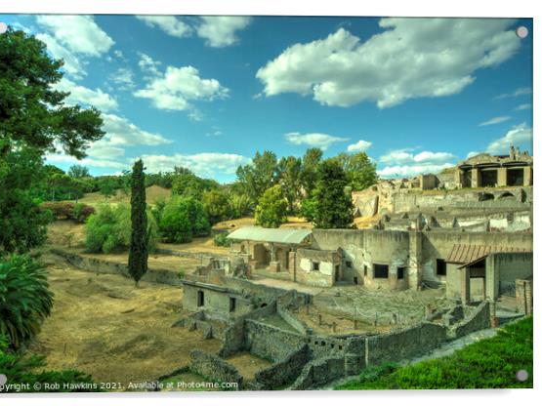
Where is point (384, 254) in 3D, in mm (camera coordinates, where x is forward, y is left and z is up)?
(17020, -5612, -2545)

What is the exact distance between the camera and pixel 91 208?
33.3 m

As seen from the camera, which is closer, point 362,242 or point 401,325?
point 401,325

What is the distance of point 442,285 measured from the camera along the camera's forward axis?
1598cm

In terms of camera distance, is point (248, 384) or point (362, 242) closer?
point (248, 384)

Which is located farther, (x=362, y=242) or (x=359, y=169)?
(x=359, y=169)

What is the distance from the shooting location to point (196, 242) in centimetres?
4067

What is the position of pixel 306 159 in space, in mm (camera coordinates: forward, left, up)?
(38673, -3968, 4925)

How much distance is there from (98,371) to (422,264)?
46.5 feet

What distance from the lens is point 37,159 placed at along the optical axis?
29.3ft

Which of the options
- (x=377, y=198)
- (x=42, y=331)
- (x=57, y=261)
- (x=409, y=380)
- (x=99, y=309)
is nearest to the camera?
(x=409, y=380)

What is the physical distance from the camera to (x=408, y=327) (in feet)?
31.5

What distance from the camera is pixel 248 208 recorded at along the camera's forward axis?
4382cm

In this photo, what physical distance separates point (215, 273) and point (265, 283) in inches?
120

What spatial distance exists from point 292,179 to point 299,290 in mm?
22218

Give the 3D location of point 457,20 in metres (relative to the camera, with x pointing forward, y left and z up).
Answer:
(7.80, -4.22, 4.12)

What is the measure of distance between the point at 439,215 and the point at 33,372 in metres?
20.6

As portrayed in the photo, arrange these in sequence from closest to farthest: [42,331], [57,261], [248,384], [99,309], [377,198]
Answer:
[248,384] < [42,331] < [99,309] < [57,261] < [377,198]

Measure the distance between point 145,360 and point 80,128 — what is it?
8.09 meters

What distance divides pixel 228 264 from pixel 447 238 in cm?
1241

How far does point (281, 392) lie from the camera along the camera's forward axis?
706 centimetres

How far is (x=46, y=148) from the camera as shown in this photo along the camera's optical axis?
1046cm

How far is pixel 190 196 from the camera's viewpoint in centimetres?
4279
